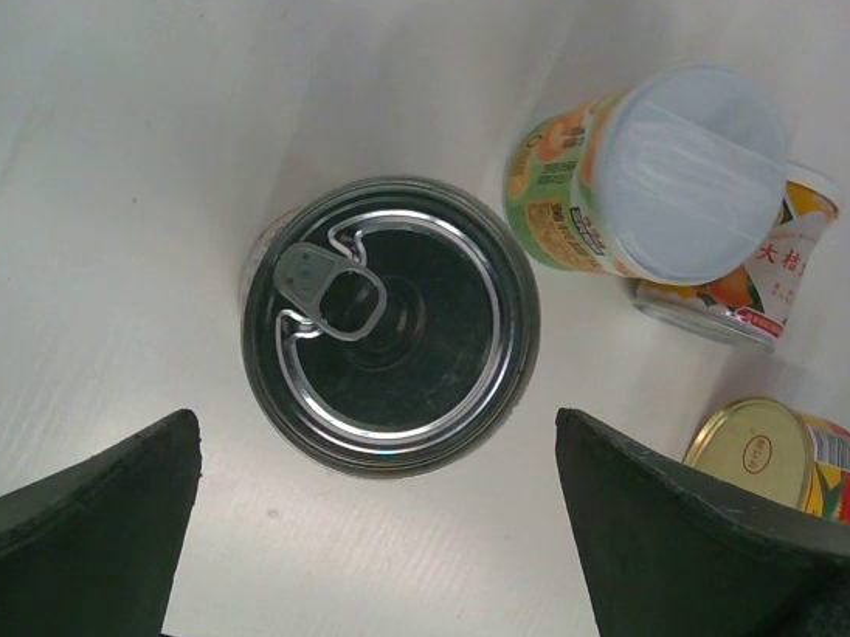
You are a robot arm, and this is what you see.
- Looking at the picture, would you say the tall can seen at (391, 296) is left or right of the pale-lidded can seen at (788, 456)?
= left
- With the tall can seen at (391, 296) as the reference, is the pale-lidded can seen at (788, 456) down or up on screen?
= down
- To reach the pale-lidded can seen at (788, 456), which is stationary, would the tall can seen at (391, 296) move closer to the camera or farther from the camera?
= farther
